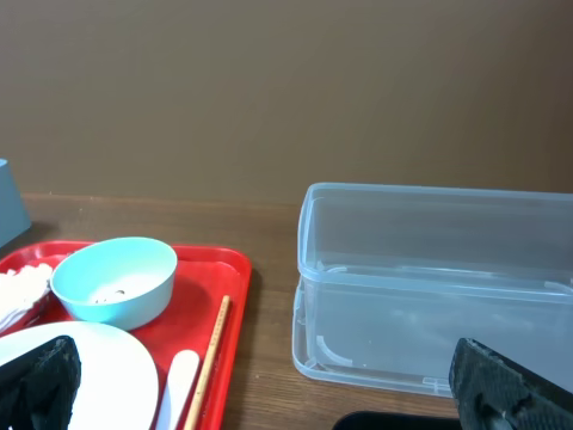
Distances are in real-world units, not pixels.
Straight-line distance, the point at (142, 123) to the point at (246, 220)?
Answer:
~22.9 cm
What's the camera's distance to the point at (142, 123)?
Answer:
~60.4 cm
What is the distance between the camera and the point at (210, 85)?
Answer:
~56.8 cm
